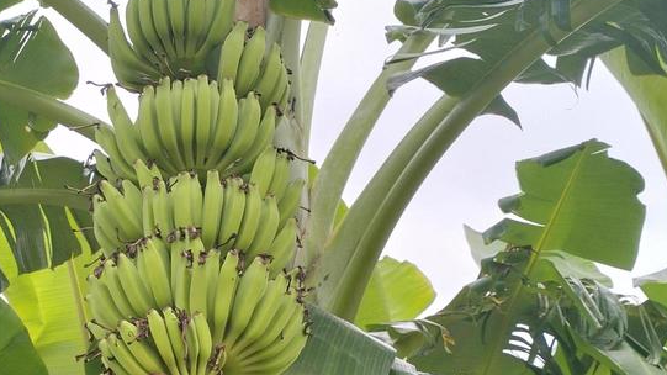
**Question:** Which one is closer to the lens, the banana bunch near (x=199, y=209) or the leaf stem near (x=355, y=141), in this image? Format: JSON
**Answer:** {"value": "banana bunch"}

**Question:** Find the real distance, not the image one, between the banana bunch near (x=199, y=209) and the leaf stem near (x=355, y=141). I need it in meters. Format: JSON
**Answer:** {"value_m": 0.587}

